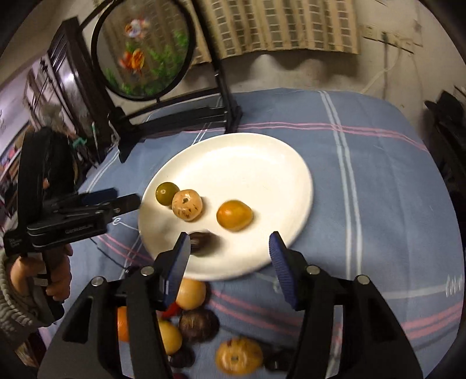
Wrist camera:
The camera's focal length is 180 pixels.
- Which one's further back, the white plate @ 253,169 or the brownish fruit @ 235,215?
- The white plate.
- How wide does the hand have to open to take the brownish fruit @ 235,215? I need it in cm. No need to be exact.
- 4 centimetres.
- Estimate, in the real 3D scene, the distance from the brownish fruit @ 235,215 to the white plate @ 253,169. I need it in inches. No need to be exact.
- 4 inches.
